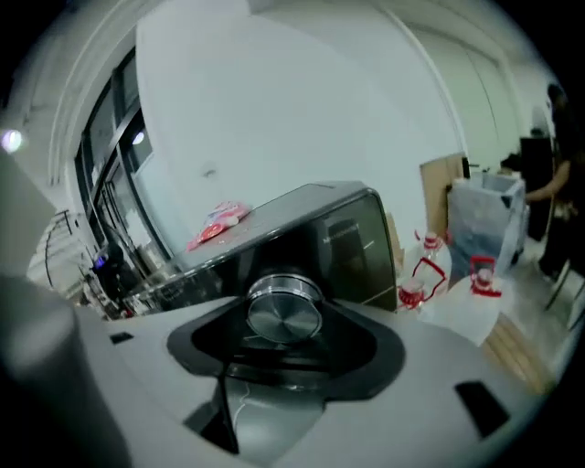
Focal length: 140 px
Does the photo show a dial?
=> yes
